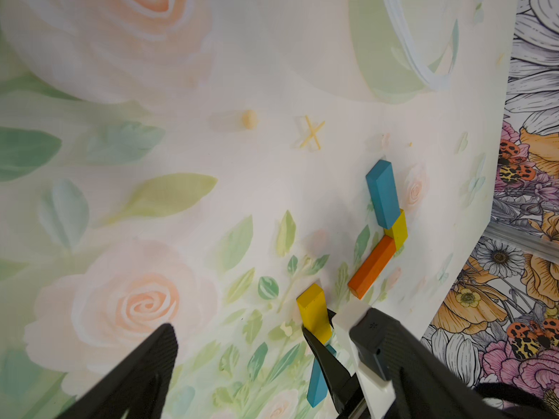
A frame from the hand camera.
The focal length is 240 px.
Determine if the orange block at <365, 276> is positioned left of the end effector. Nope
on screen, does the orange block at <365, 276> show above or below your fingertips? In the photo, the orange block at <365, 276> is above the fingertips.
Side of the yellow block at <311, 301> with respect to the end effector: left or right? Right, no doubt.
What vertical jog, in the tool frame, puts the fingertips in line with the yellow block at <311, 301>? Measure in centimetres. Go 12.1 cm down.
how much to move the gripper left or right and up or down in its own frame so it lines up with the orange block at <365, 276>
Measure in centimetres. It's 10.8 cm right and 13.6 cm down.
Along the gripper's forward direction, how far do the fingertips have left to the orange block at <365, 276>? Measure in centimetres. Around 17.8 cm forward.
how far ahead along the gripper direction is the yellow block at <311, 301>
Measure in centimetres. 12.5 cm along the approach axis.
